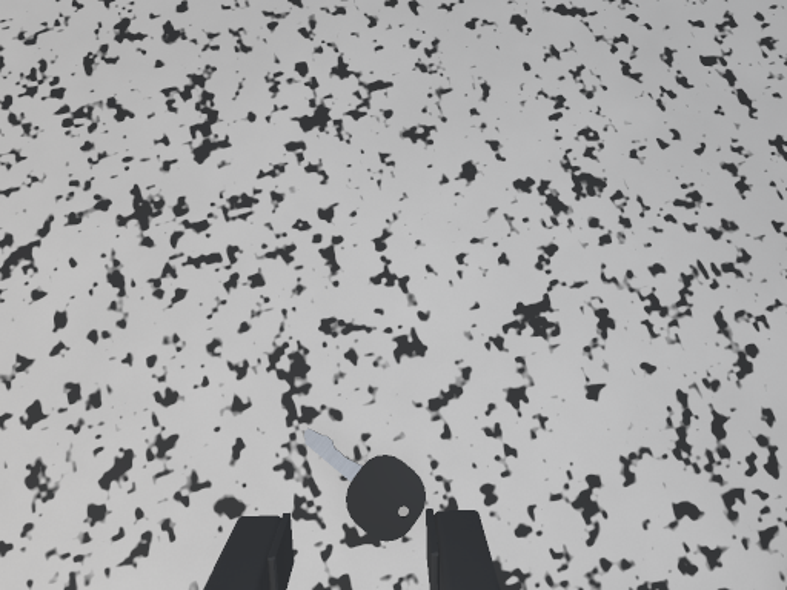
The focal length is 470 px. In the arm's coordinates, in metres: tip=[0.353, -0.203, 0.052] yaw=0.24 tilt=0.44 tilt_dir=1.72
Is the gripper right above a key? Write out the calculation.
Key: at (375, 489)
Where the gripper would land: (365, 496)
Offset right in the image ≈ 0.004 m
Offset up in the image ≈ 0.002 m
Image right, in the arm's axes = (cos(yaw), sin(yaw)) = (cos(0.24), sin(0.24)) = (0.971, 0.238)
Image up, in the arm's axes = (-sin(yaw), cos(yaw)) = (-0.238, 0.971)
Move = offset right × image right + offset up × image up = 0.004 × (0.971, 0.238) + 0.002 × (-0.238, 0.971) = (0.003, 0.003) m
New position = tip + move = (0.353, -0.203) + (0.003, 0.003) = (0.356, -0.200) m
Distance to move = √(0.003² + 0.003²) = 0.004 m
Lined up (within 0.02 m)? 0.004 < 0.02, so yes
